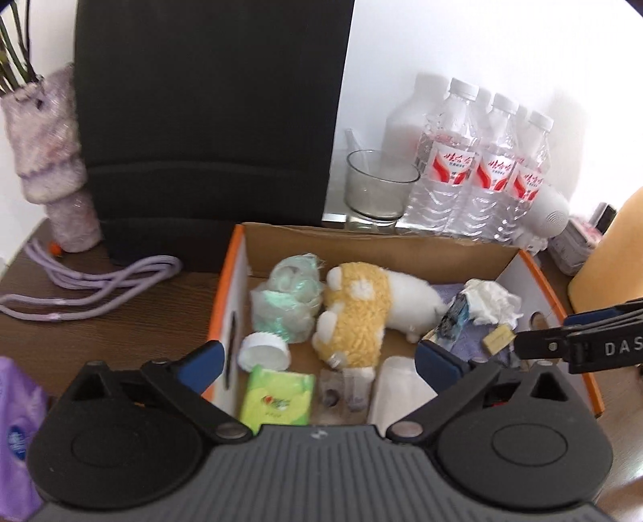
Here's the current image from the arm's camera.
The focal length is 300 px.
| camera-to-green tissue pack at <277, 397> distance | 8.1 inches |
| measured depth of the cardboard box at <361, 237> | 11.1 inches |
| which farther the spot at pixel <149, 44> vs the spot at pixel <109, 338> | the spot at pixel <109, 338> |
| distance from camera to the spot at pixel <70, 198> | 10.1 inches |
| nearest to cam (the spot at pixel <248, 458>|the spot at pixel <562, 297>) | the spot at pixel <248, 458> |
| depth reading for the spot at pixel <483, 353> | 10.3 inches |
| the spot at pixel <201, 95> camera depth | 7.6 inches |
